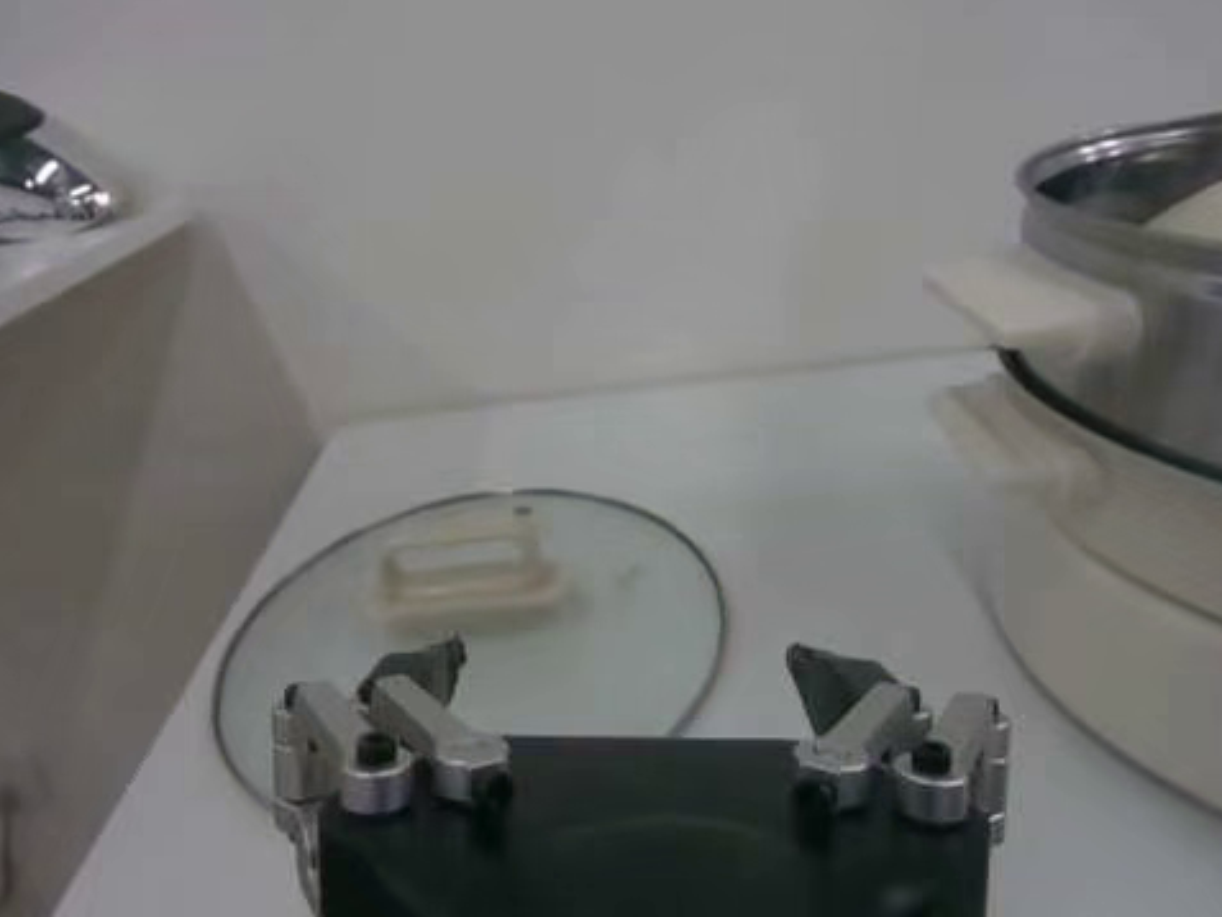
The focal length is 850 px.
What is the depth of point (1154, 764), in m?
0.33
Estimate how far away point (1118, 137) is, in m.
0.39
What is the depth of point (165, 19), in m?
0.59
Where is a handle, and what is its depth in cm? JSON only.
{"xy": [1031, 303], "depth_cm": 28.9}
